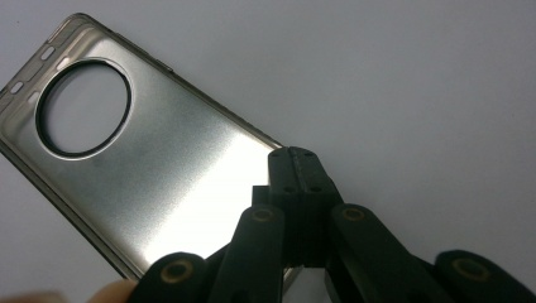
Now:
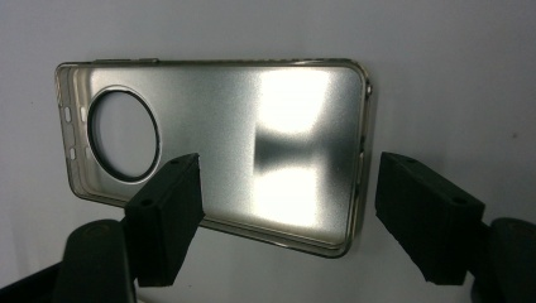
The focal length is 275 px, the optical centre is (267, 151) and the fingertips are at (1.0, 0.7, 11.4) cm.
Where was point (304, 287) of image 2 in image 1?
out of view
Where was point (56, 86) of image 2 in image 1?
[60, 25]
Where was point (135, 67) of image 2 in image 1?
[147, 62]
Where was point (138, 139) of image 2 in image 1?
[95, 121]
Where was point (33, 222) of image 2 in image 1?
out of view
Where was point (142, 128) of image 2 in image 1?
[108, 113]
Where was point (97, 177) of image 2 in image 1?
[21, 125]
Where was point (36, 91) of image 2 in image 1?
[32, 13]
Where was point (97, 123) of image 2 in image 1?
[69, 80]
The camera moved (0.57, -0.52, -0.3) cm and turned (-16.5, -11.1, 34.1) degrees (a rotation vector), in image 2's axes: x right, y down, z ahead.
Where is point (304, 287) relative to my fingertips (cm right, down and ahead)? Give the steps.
Match in image 1: out of view, so can't triangulate
Depth ≈ 13.1 cm
Right of the camera = (x − centre x) × depth ÷ focal length = (304 − 267) × 13.1 ÷ 275 = 1.8 cm
Down from the camera = (y − centre y) × depth ÷ focal length = (287 − 151) × 13.1 ÷ 275 = 6.5 cm
From the fingertips = (right, down, depth) − fingertips = (1.8, 6.5, 13.1) − (1.0, 0.7, 11.4) = (0.8, 5.8, 1.7) cm
Would the fingertips close on that exact spot? no
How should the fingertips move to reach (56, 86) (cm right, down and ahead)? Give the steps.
Match in image 1: (60, 25)
Lens distortion: small, but the point shifts too little to triangulate reliably
Depth ≈ 17.4 cm
Right of the camera ≈ -13.5 cm
Down from the camera ≈ -4.2 cm
From the fingertips = (right, down, depth) − fingertips = (-13.5, -4.2, 17.4) − (1.0, 0.7, 11.4) = (-14.5, -4.9, 6.0) cm
Would the fingertips close on that exact spot? no
